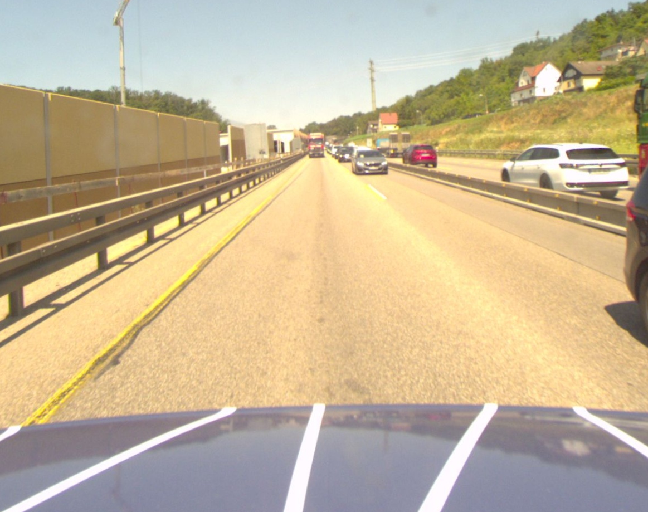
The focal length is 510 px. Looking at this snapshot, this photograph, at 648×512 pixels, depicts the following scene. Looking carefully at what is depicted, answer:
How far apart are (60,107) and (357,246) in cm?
1132

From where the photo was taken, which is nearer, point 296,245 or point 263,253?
point 263,253

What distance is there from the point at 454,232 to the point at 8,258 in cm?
712

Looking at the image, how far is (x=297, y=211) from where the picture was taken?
1358cm

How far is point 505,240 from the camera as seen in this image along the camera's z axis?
28.3 ft

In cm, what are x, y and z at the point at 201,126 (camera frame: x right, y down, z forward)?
(-808, -847, 3229)

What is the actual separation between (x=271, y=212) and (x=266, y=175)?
13.4 m

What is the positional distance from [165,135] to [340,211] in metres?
15.0

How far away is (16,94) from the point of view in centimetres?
1257

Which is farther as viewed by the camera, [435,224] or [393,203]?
[393,203]

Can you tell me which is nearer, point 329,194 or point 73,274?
point 73,274

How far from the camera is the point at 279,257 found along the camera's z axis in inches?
316

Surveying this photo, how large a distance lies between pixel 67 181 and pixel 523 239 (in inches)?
523

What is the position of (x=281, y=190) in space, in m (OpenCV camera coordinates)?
(-1.77, -2.71, 20.43)

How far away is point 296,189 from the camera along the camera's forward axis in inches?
810

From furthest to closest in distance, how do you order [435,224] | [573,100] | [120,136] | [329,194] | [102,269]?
[573,100] → [120,136] → [329,194] → [435,224] → [102,269]

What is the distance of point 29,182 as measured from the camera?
13442 millimetres

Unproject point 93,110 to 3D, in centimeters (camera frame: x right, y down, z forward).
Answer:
(-804, -503, 1688)

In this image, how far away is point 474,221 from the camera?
1082cm

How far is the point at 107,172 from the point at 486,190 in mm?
13144

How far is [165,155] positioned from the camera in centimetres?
2478

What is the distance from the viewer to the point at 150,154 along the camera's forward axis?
22577 millimetres

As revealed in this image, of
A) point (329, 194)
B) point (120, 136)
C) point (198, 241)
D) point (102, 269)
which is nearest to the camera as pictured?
point (102, 269)
